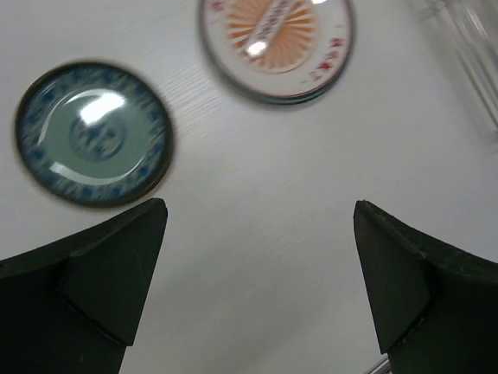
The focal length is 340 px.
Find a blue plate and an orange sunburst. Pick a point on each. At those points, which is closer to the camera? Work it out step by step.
Blue plate: pixel (95, 131), depth ~ 35.7 cm
Orange sunburst: pixel (292, 44), depth ~ 39.4 cm
Depths: 35.7 < 39.4
Closer to the camera: blue plate
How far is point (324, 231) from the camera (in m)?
0.412
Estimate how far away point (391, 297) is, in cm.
10.3
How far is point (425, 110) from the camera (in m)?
0.442
